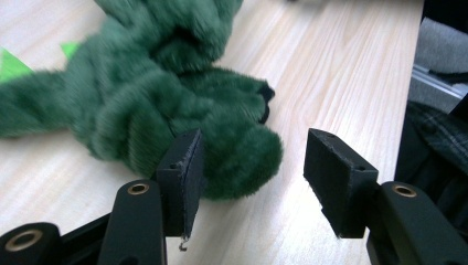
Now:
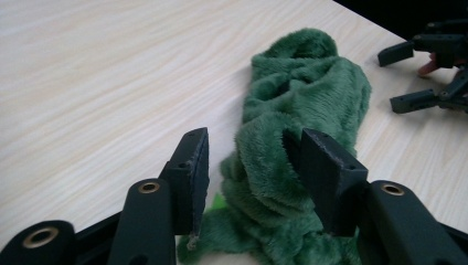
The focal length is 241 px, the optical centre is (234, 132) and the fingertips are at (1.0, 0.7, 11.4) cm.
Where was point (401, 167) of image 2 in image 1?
[297, 56]
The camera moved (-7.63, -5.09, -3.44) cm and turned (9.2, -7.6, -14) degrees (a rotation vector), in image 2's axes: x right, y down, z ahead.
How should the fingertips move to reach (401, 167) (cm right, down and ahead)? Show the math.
Same point in image 1: (297, 56)
Lens distortion: small
Corrected for the turn = (297, 56) rotated by (-9.2, 7.6, 14) degrees = (342, 115)
Parallax in x = 342 - 401 = -59 px
Pixels from centre = 342 - 234 = 108 px
Depth = (focal length · move right - pixels from centre · move ahead) / parallax = (241 · (-7.63) - 108 · (-3.44)) / (-59) = (-1838.83 - (-371.52)) / (-59) = -1467.31 / (-59) = 24.9 cm
Right of the camera ≈ 17.5 cm
Down from the camera ≈ 3.6 cm
From the fingertips = (right, down, depth) - fingertips = (17.5, 3.6, 24.9) - (1.0, 0.7, 11.4) = (16.5, 2.9, 13.5) cm
Between the fingers? no
